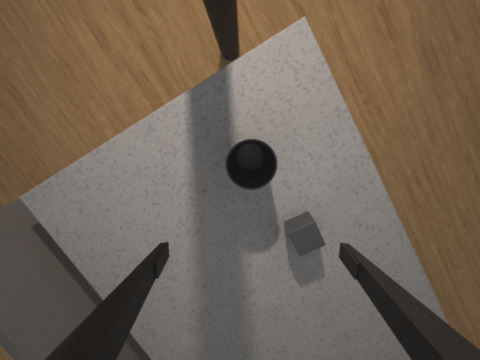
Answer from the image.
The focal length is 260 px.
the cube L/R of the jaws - right
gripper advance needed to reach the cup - 31.2 centimeters
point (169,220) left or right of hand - left
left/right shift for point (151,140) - 16.6 centimeters left
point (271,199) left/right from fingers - 5.1 centimeters right
